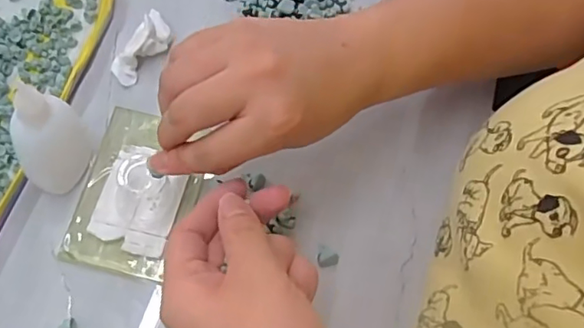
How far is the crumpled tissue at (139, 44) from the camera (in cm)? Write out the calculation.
Edge pixels: (164, 21), (119, 83)
Physical size ≈ 5.4 cm
Apparent size = sqrt((164 - 119)^2 + (83 - 21)^2) = 77 px
Focal length ≈ 550 px
Depth = focal length * physical size / apparent size = 550 * 5.4 / 77 = 38.6 cm
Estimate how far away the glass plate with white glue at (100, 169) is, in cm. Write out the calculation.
Edge pixels: (157, 116), (101, 269)
Physical size ≈ 10.2 cm
Apparent size = sqrt((157 - 101)^2 + (269 - 116)^2) = 163 px
Depth = focal length * physical size / apparent size = 550 * 10.2 / 163 = 34.4 cm
